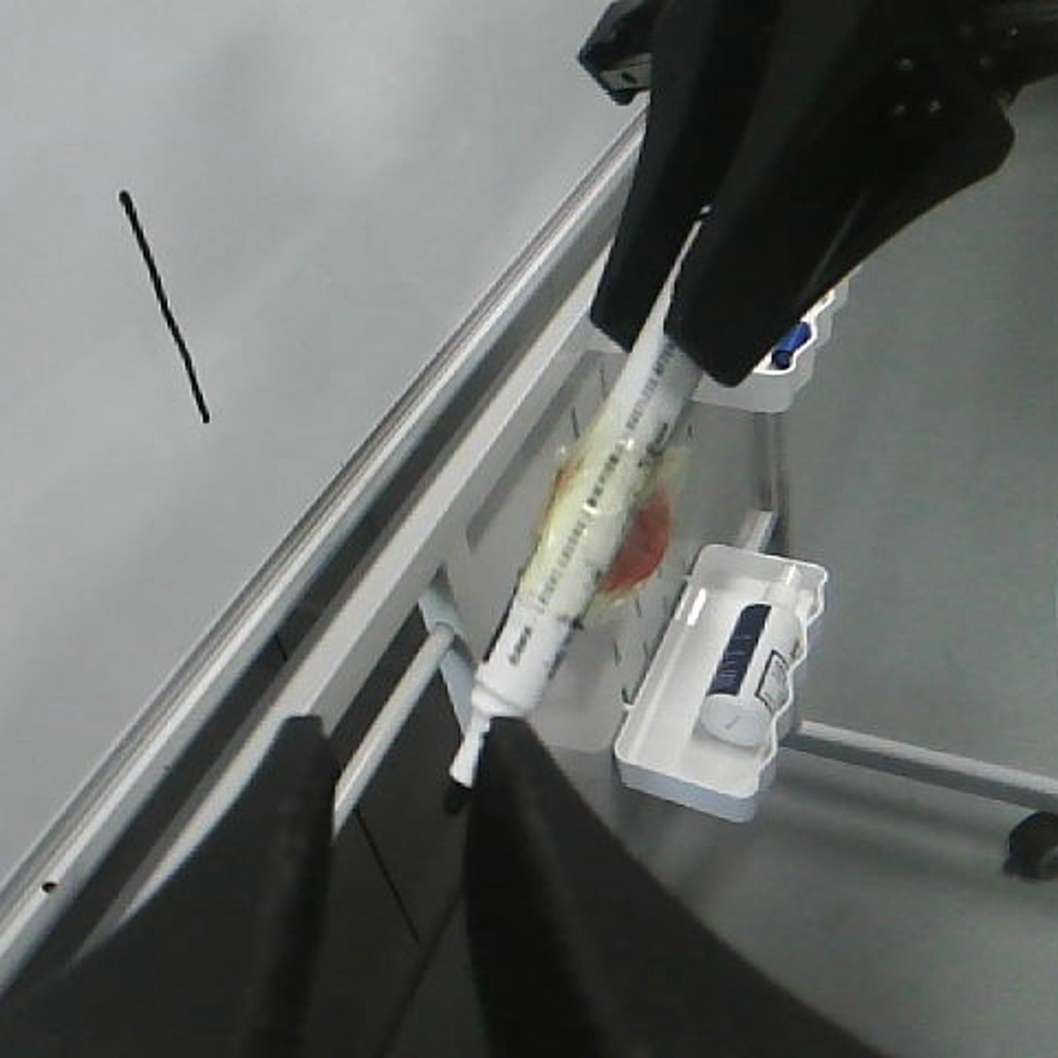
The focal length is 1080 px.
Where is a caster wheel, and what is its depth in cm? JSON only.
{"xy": [1045, 843], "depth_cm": 97.0}
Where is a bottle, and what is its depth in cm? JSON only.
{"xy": [724, 695], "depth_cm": 64.1}
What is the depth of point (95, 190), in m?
0.24
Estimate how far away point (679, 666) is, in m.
0.69
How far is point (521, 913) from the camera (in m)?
0.10
